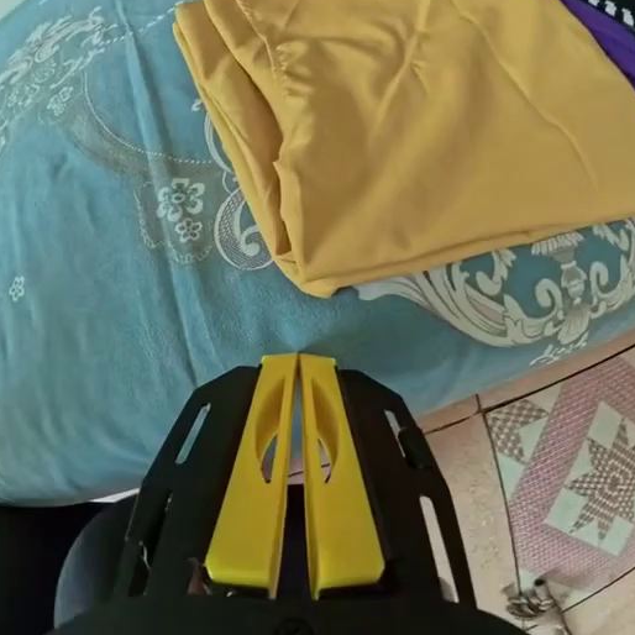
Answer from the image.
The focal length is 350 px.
The camera sees point column 350, row 269 at a depth of 164 mm.
Point column 394, row 360 appears at a camera distance of 177 mm.
From where the picture was taken, point column 444, row 376 is about 184 mm away.
